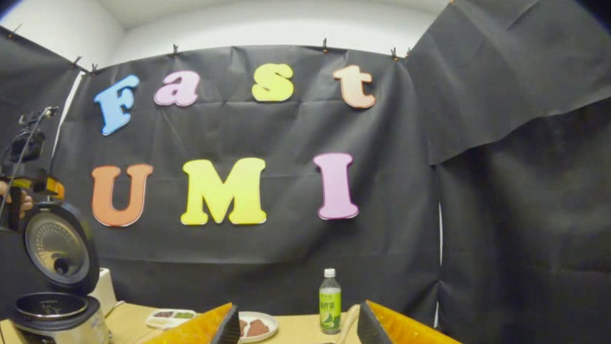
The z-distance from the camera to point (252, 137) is 1.117m.
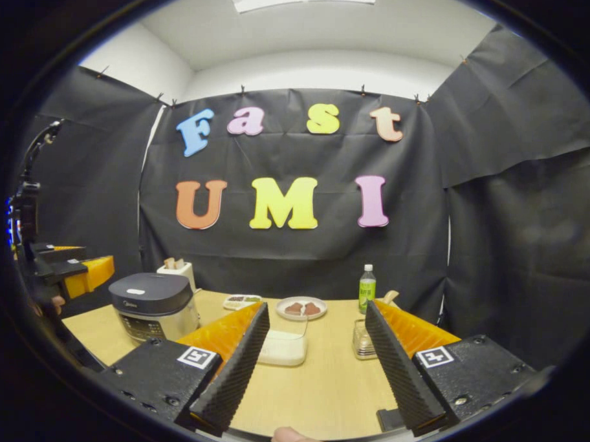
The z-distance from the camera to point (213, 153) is 1.122m.
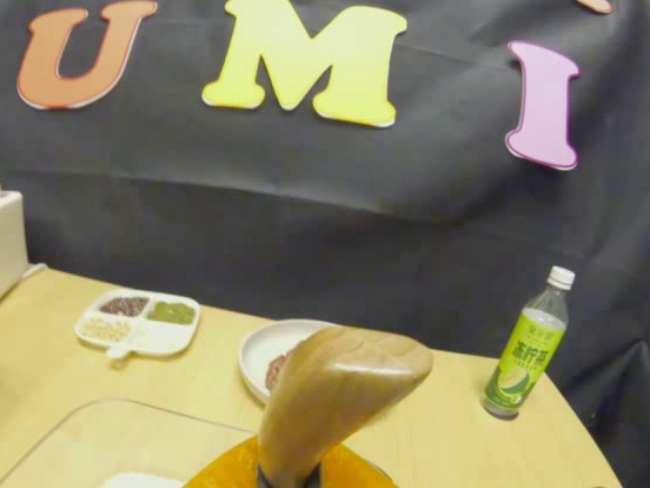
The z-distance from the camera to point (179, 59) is 0.607m.
